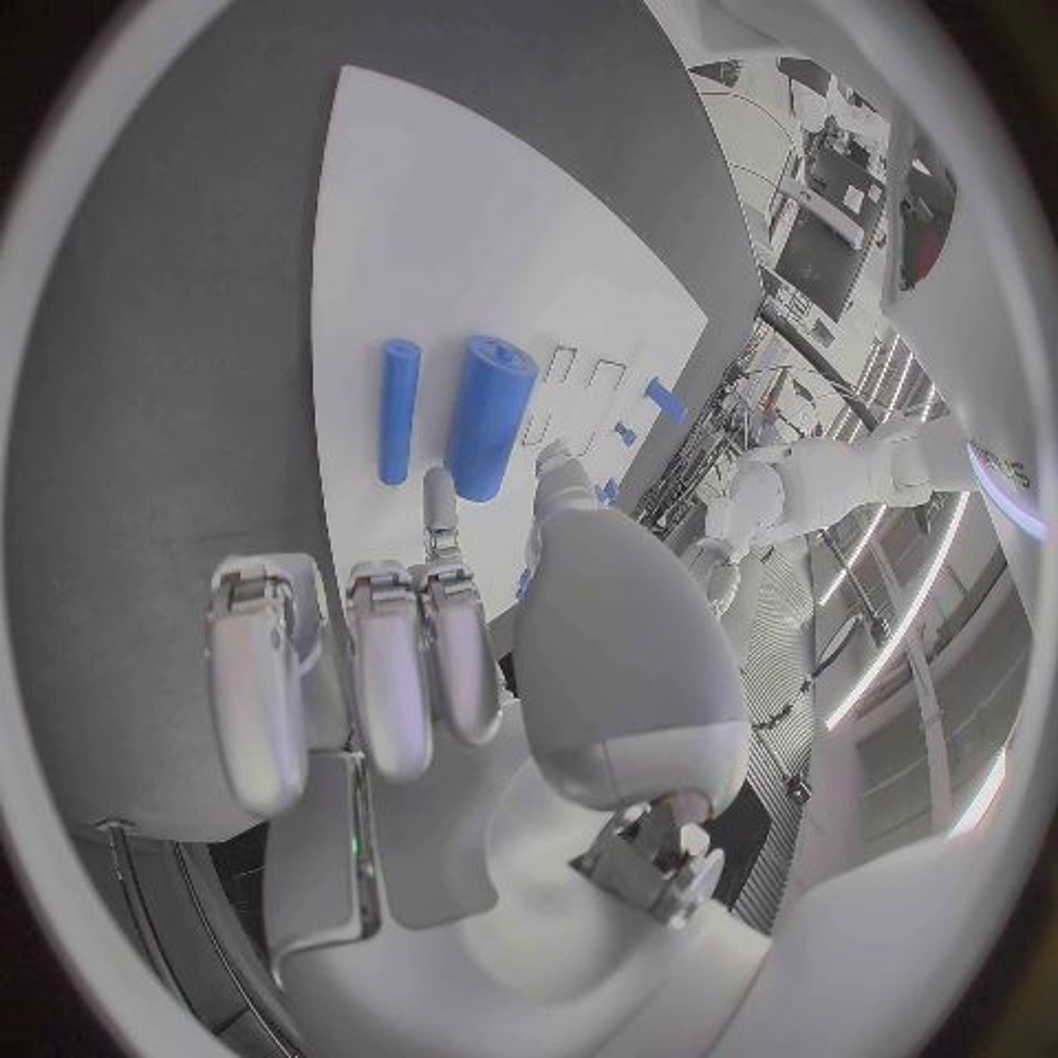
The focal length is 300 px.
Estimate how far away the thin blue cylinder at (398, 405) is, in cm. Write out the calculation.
Actual span ≈ 5.2 cm
Edge pixels: (396, 484), (401, 340)
Apparent span = √((401 - 396)² + (484 - 340)²) = 144 px
Depth = focal length × actual span / apparent span = 300 × 5.2 / 144 = 10.8 cm
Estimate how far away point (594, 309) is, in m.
0.157
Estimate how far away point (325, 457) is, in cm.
10.8
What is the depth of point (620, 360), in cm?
21.0
